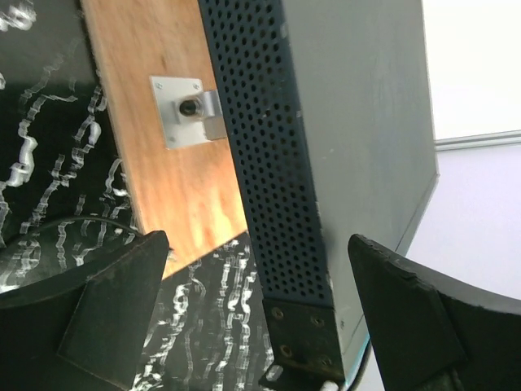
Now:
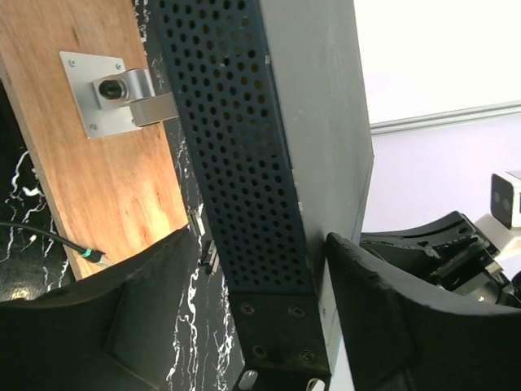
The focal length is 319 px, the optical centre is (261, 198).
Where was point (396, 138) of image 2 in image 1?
[474, 154]
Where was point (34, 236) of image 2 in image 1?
[120, 230]
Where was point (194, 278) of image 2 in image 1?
[250, 280]
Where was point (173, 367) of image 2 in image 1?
[225, 360]
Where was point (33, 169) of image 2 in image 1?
[122, 174]
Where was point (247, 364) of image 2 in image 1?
[276, 360]
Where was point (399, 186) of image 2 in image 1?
[474, 207]
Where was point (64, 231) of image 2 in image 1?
[143, 228]
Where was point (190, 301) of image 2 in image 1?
[245, 302]
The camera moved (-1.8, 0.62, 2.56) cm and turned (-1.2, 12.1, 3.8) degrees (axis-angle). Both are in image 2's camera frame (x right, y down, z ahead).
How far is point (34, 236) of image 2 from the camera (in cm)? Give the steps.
Same point in image 1: (120, 230)
Lens distortion: small
With the camera's turn undone = (120, 230) rotated by (1.2, -12.1, -3.8) degrees = (33, 240)
Shift in y = 240 − 236 = 4 px, too small to triangulate
Depth ≈ 32.5 cm
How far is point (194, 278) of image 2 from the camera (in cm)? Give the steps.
Same point in image 1: (250, 280)
Lens distortion: small
With the camera's turn undone = (250, 280) rotated by (1.2, -12.1, -3.8) degrees = (187, 278)
Shift in x = 187 − 194 = -7 px, too small to triangulate
Depth ≈ 58.6 cm
